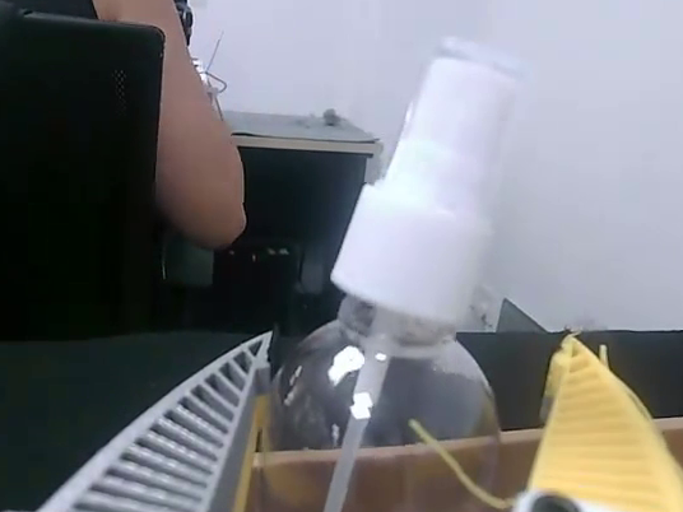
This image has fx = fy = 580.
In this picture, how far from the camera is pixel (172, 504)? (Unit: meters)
About 0.082 m from the camera.
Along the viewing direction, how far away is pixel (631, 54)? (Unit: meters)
Depth: 0.928 m.
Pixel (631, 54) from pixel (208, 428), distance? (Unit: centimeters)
102.9 cm or so.
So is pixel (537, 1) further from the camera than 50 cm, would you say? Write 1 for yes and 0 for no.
1
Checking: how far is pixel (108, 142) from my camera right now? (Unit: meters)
0.483 m.
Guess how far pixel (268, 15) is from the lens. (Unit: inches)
I'd say 74.9 in.
